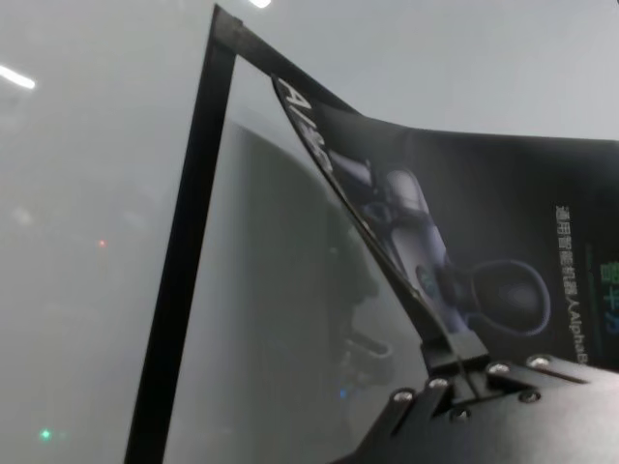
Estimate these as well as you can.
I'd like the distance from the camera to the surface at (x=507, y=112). 18.8 inches
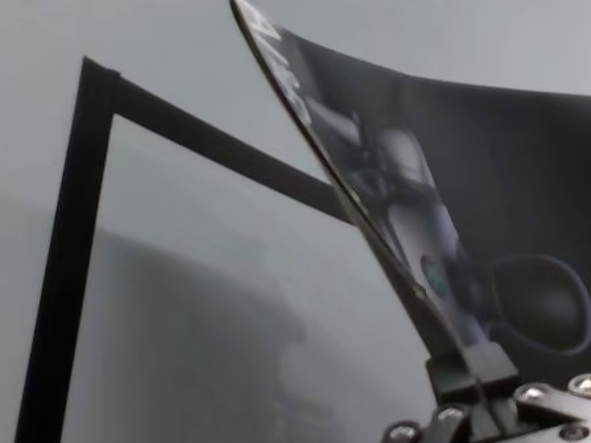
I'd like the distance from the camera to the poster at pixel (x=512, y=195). 9.7 inches
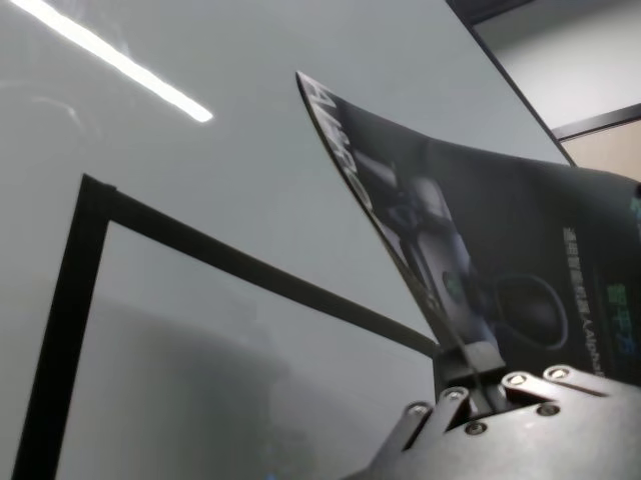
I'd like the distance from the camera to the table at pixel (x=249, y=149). 13.8 inches
